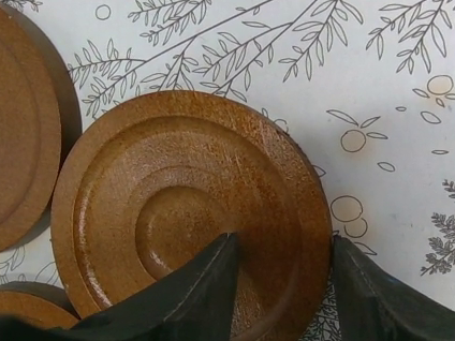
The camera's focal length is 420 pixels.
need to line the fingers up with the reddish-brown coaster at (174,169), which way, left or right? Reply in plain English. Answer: With the gripper as reference, the reddish-brown coaster at (174,169) sits to the left.
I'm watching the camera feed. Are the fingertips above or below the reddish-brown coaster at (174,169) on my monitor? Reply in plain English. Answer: The fingertips appear below the reddish-brown coaster at (174,169) in the 2D image.
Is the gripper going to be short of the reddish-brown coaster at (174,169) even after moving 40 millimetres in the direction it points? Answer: No
